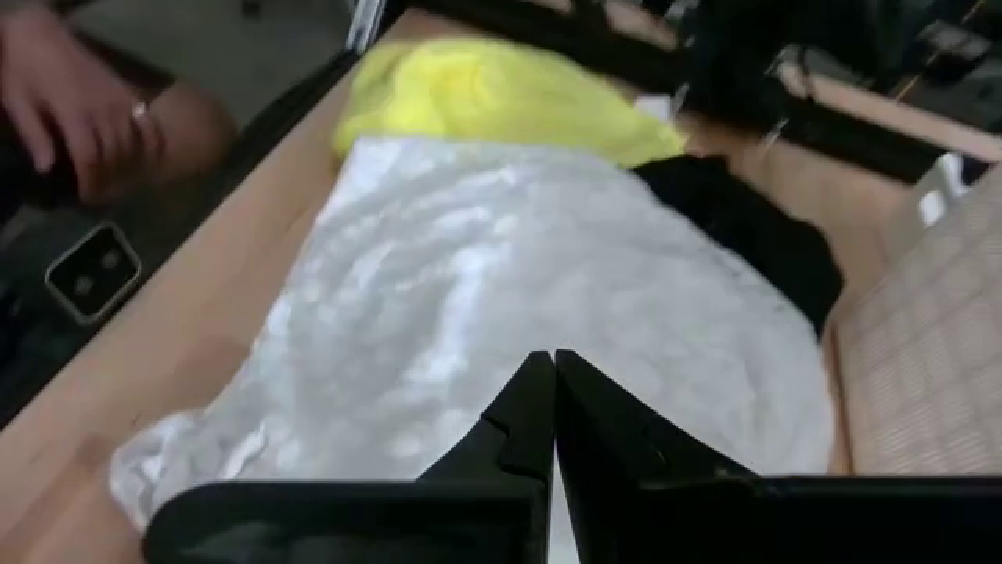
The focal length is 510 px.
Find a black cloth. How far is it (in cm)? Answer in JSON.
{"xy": [780, 245], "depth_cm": 35.8}
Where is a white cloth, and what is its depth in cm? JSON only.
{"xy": [495, 251], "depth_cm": 29.2}
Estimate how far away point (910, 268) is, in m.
0.333
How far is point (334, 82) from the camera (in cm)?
45.3
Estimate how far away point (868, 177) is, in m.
0.543
